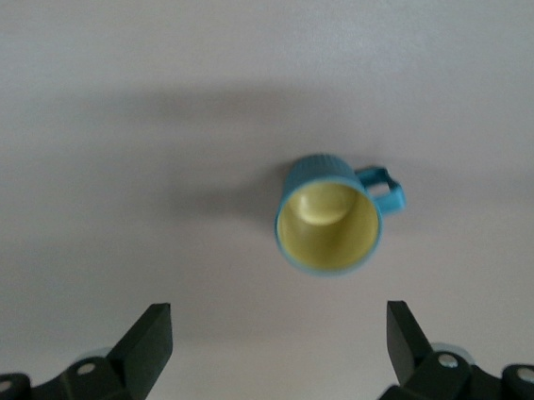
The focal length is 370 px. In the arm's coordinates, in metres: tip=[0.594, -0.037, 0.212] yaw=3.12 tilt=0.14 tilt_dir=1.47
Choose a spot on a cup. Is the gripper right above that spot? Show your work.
Cup: at (328, 225)
Going straight down, the gripper lands at: (292, 181)
Gap right in the picture ≈ 0.036 m
Gap up in the picture ≈ -0.045 m
Picture right, in the arm's axes = (cos(yaw), sin(yaw)) = (cos(3.12), sin(3.12)) = (-1.000, 0.022)
Picture up, in the arm's axes = (-sin(yaw), cos(yaw)) = (-0.022, -1.000)
Move = gap right * picture right + gap up * picture up = 0.036 * (-1.000, 0.022) + (-0.045) * (-0.022, -1.000) = (-0.035, 0.046) m
Target = tip + move = (0.594, -0.037) + (-0.035, 0.046) = (0.559, 0.009) m
Distance to move = sqrt((-0.035)^2 + 0.046^2) = 0.058 m
Lined up (within 0.02 m)? 0.058 >= 0.02, so no
